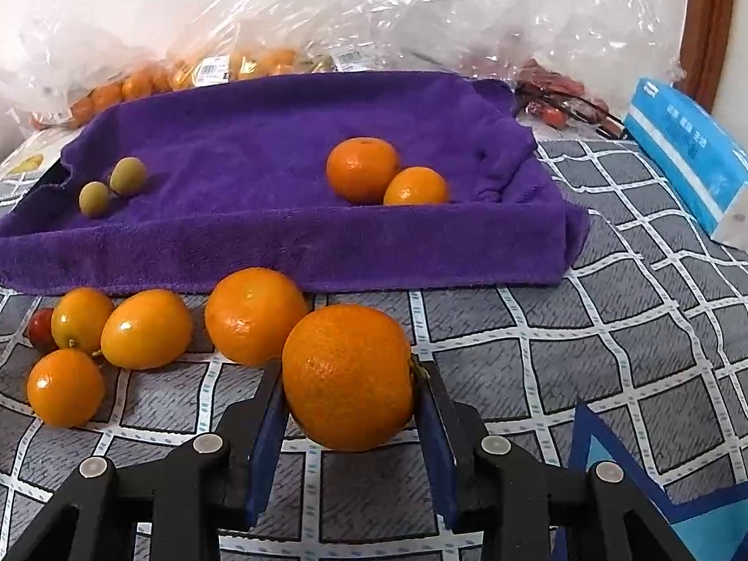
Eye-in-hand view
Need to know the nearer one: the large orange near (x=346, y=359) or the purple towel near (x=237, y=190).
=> The large orange.
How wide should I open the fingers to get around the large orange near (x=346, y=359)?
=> 3.4 cm.
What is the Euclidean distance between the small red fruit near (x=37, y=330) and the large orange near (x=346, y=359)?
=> 15.7 cm.
